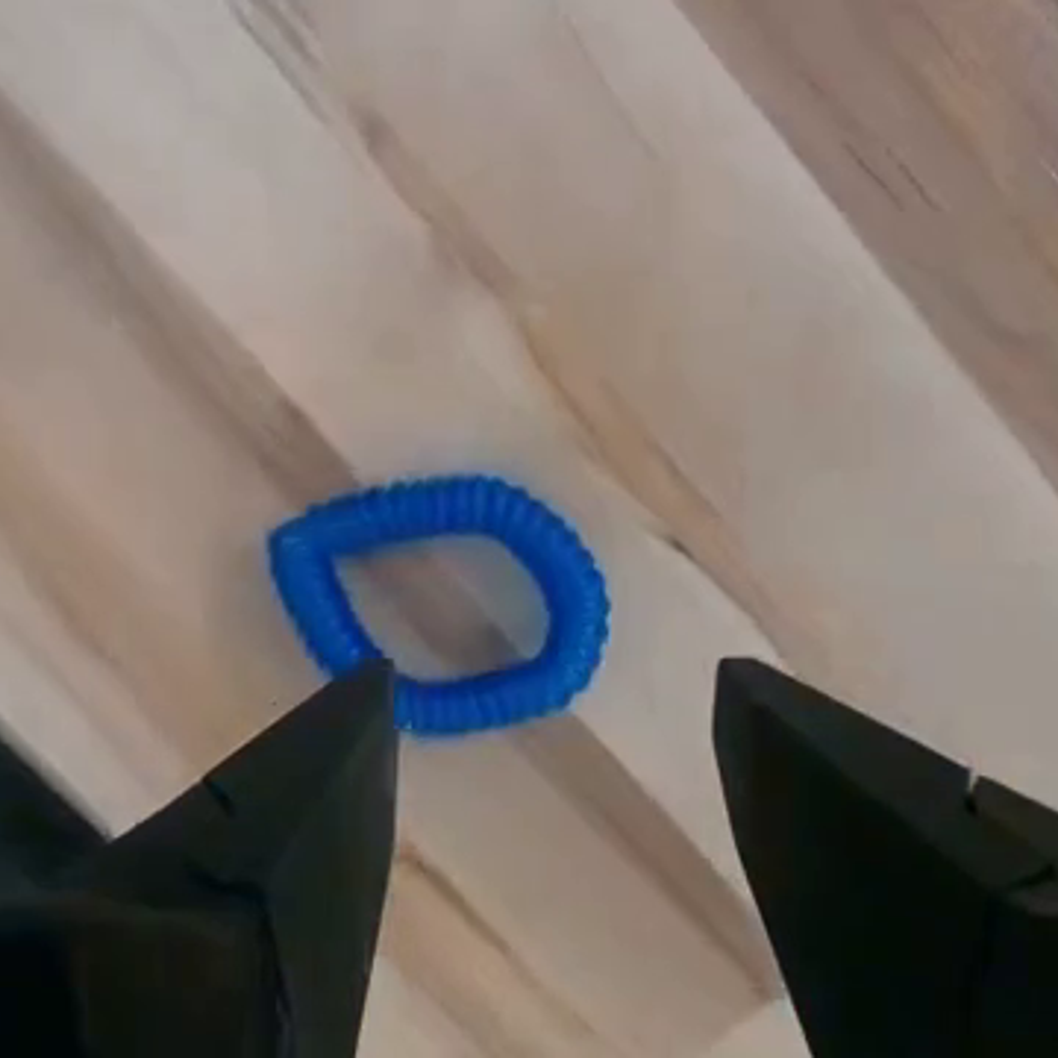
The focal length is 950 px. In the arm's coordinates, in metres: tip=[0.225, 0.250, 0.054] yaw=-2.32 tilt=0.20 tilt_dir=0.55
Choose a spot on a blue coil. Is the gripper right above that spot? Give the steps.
Blue coil: at (468, 504)
Where the gripper would land: (610, 527)
Error right in the image ≈ -0.023 m
Error up in the image ≈ 0.006 m
Image right, in the arm's axes = (cos(yaw), sin(yaw)) = (cos(-2.32), sin(-2.32)) = (-0.681, -0.732)
Image up, in the arm's axes = (-sin(yaw), cos(yaw)) = (0.732, -0.681)
Move = error right · image right + error up · image up = -0.023 · (-0.681, -0.732) + 0.006 · (0.732, -0.681) = (0.020, 0.013) m
Goal = tip + move = (0.225, 0.250) + (0.020, 0.013) = (0.245, 0.263) m
Length of the move = √(0.020² + 0.013²) = 0.024 m
Lined up (within 0.02 m)? 0.024 ≥ 0.02, so no
